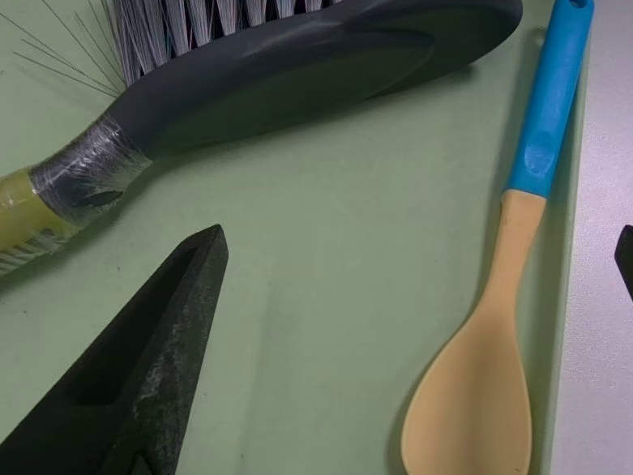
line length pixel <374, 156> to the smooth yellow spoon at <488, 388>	9.1 centimeters.
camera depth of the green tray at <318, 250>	18.7 centimeters.
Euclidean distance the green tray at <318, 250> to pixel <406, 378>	5.4 centimeters.
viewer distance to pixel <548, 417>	16.7 centimeters.
